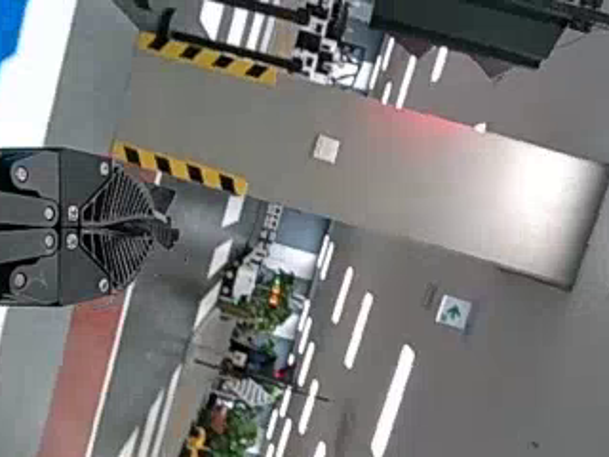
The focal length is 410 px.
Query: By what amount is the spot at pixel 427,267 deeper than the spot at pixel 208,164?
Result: That's about 7.1 feet.
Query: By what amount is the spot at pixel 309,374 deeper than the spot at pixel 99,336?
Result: That's about 14.7 feet.
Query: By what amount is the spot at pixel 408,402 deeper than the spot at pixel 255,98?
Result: That's about 5.5 feet.
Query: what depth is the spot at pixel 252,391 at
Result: It's 24.4 feet away.
